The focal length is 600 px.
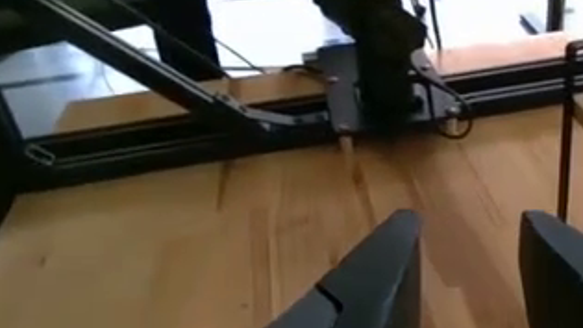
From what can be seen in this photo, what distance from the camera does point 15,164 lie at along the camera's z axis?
1.994 feet

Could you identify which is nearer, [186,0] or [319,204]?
[319,204]

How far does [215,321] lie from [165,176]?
201 millimetres

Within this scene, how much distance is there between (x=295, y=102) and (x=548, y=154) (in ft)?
0.894

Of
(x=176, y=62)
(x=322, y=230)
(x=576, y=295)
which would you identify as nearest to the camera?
(x=576, y=295)

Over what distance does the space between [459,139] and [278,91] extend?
0.235m

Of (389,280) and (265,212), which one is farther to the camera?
(265,212)

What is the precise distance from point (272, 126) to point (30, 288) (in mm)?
237

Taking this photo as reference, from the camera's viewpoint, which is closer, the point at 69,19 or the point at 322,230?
the point at 322,230

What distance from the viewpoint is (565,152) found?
0.351 meters

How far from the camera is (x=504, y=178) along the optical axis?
0.512 metres

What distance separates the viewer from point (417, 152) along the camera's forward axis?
56.9 centimetres

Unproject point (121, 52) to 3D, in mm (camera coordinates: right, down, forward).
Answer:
(-143, -97, 552)

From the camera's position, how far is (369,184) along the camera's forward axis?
0.541 meters

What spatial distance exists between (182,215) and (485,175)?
0.880 ft

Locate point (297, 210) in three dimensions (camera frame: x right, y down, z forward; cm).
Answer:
(0.7, 3.9, 52.9)

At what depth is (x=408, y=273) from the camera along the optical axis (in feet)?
0.264

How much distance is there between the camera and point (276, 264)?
1.573ft

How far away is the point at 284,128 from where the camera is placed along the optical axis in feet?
1.977

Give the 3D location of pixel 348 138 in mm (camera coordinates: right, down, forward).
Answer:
(58, -26, 592)

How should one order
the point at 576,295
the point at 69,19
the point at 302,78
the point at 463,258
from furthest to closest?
the point at 302,78
the point at 69,19
the point at 463,258
the point at 576,295

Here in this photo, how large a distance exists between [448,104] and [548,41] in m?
0.227

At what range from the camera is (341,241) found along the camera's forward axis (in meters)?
0.485
